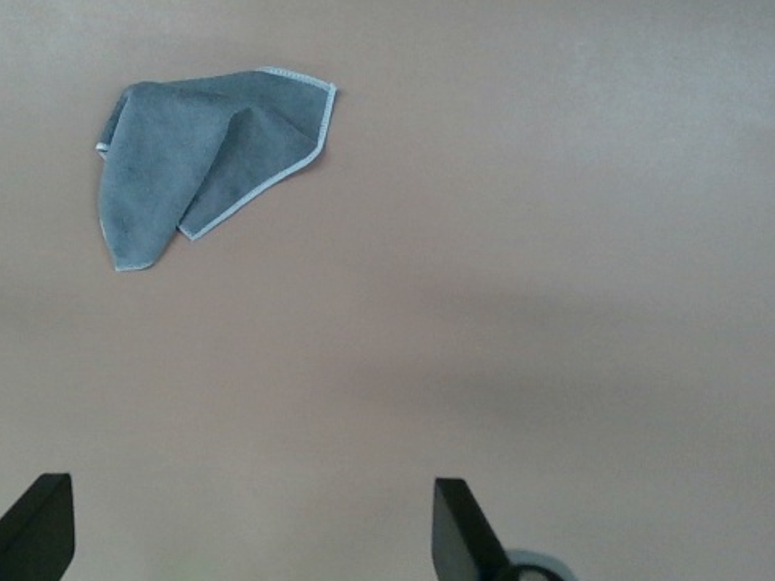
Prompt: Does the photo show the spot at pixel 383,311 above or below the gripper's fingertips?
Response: above

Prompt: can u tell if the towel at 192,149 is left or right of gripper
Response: left

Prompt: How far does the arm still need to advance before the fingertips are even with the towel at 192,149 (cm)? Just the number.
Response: 40.3

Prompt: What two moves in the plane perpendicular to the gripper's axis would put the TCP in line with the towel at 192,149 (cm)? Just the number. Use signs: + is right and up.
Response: -8.2, 11.9

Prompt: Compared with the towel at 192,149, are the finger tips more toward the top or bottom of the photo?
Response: bottom

